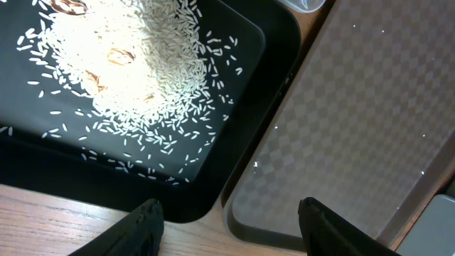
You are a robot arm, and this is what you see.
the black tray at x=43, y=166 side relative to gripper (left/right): left
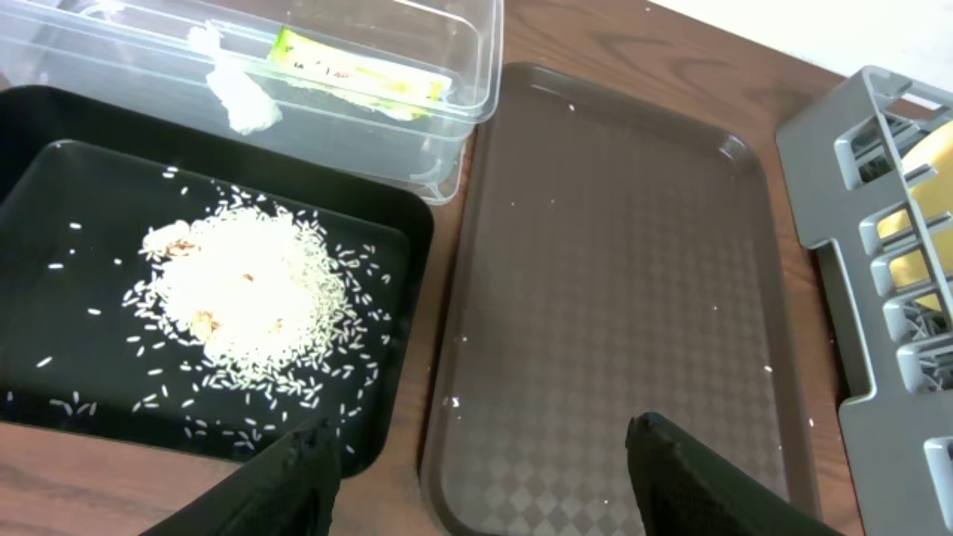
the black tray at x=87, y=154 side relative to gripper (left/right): left
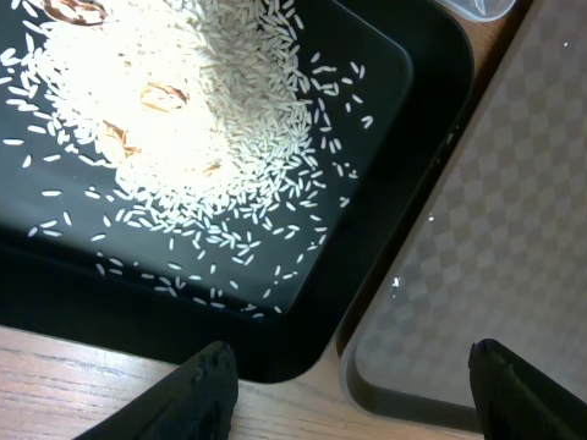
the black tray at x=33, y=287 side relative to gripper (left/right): left
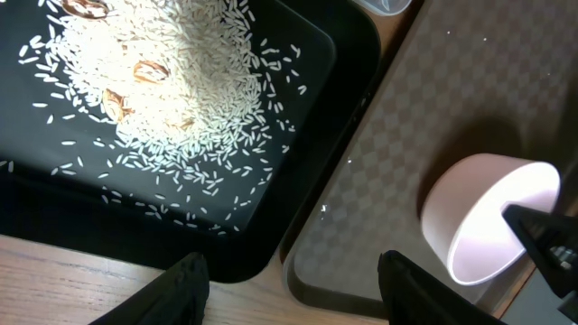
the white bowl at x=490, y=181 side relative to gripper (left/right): right
